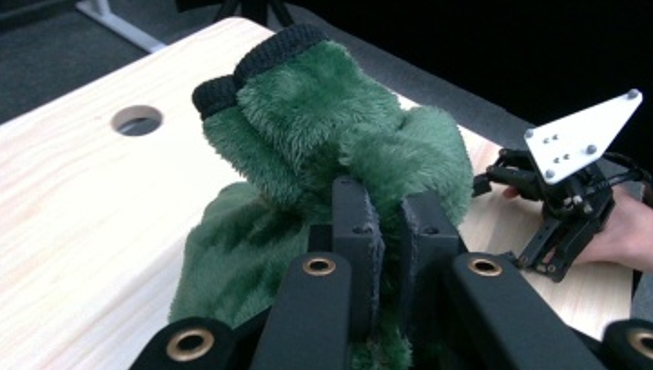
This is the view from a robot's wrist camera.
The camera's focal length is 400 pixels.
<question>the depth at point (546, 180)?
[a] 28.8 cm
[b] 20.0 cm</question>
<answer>a</answer>
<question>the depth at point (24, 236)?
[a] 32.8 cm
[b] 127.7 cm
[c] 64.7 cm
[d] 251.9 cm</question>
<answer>a</answer>
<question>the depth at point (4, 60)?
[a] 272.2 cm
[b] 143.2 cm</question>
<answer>b</answer>
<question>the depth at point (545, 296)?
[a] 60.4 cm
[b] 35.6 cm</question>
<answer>b</answer>
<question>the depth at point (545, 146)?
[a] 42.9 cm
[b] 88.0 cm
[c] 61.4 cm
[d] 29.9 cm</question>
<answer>d</answer>
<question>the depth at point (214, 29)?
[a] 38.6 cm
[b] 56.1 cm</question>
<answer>b</answer>
